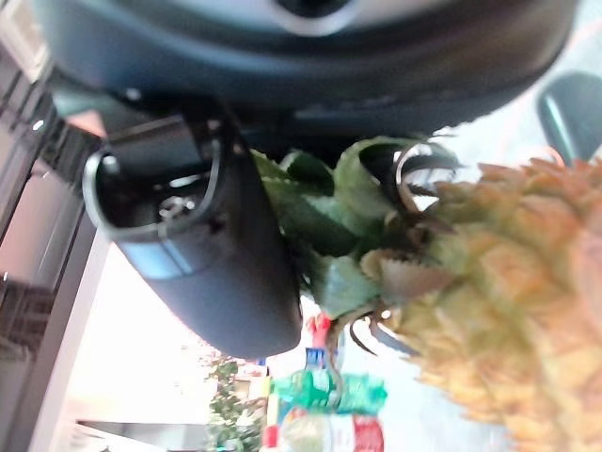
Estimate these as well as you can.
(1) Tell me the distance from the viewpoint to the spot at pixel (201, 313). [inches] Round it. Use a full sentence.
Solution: From the lens, the spot at pixel (201, 313) is about 3 inches away.
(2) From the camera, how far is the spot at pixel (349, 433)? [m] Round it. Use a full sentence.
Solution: Relative to the camera, the spot at pixel (349, 433) sits at a depth of 0.42 meters.
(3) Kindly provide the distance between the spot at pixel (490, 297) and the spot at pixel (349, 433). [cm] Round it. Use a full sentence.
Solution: The Euclidean distance from the spot at pixel (490, 297) to the spot at pixel (349, 433) measures 45 centimeters.
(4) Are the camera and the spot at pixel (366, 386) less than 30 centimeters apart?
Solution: no
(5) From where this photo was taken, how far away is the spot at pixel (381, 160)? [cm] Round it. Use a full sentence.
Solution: In this image, the depth of the spot at pixel (381, 160) is roughly 8 centimeters.
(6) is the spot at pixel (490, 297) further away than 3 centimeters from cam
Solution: yes
